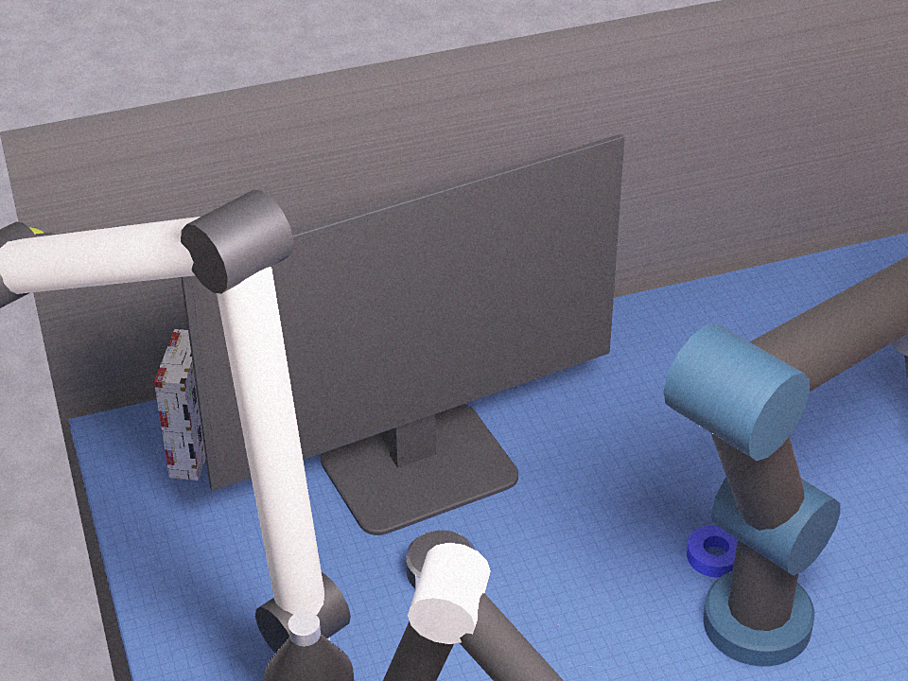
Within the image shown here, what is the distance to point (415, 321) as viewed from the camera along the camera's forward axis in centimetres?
211.0

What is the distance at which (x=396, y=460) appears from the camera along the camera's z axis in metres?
2.263

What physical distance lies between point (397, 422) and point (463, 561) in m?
0.724

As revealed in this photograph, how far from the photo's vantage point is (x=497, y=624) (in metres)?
1.480

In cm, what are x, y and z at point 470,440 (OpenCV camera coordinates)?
(2.2, 13.0, 230.7)

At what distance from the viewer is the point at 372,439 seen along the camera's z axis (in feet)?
7.577

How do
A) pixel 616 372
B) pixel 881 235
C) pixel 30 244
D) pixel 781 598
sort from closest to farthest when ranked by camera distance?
1. pixel 30 244
2. pixel 781 598
3. pixel 616 372
4. pixel 881 235

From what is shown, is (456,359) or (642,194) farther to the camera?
(642,194)

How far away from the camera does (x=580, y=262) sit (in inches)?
85.82

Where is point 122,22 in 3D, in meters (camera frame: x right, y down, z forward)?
(-0.921, -0.885, 4.926)

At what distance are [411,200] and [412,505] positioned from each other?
0.428 metres

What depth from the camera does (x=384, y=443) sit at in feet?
7.559

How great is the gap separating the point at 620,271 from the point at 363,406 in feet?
1.801

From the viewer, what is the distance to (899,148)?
8.408 ft

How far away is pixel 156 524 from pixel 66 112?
2595mm

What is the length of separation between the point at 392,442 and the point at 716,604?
18.36 inches

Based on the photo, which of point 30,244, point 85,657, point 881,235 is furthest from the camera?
point 85,657

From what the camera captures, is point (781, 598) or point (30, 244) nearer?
point (30, 244)

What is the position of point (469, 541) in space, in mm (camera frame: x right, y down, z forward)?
(19, 243, 2143)

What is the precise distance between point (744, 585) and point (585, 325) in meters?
0.422

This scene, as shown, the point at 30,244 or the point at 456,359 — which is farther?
the point at 456,359

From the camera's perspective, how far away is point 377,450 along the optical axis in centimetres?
229.3

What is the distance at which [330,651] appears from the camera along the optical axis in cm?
171.5
